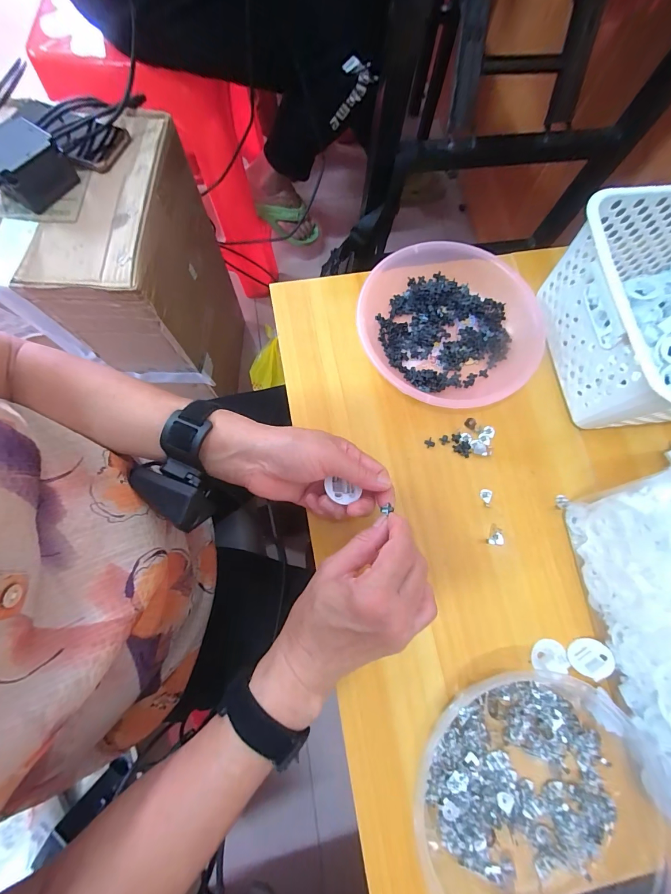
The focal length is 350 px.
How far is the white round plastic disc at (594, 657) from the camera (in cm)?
30.9
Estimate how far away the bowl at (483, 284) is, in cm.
37.4
